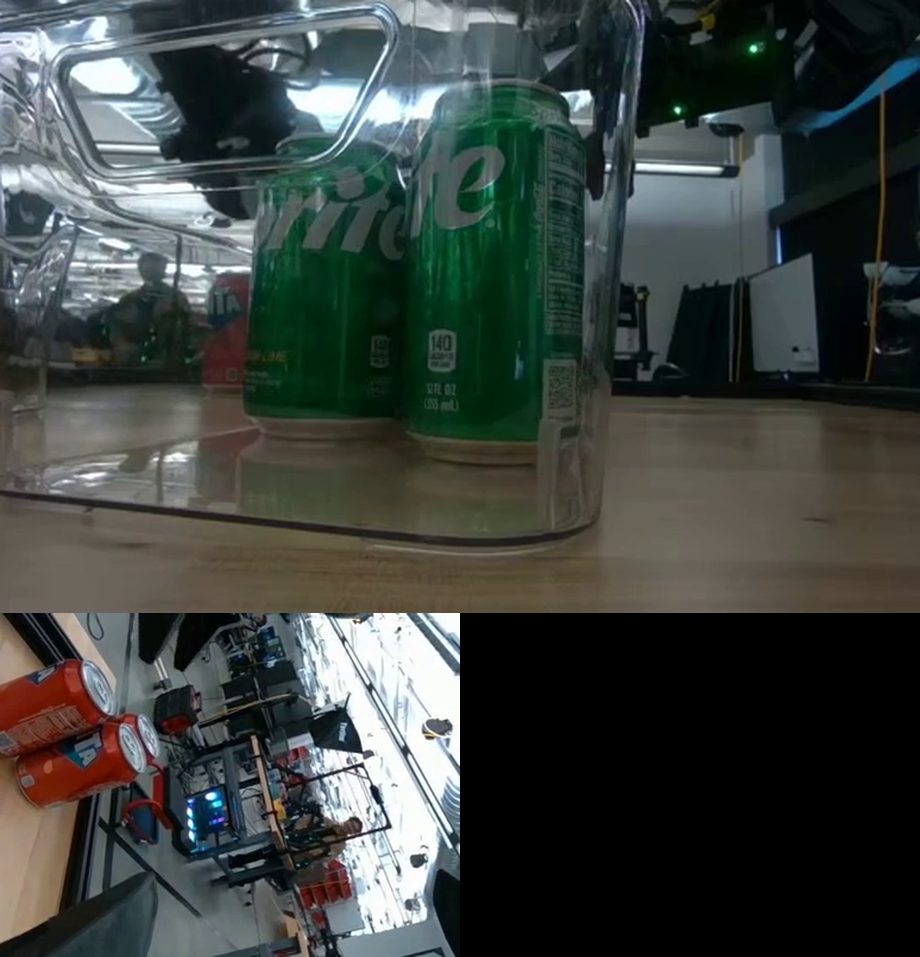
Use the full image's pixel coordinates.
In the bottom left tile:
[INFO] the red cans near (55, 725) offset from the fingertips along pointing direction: 11.1 inches.
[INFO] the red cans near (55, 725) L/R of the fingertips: Left.
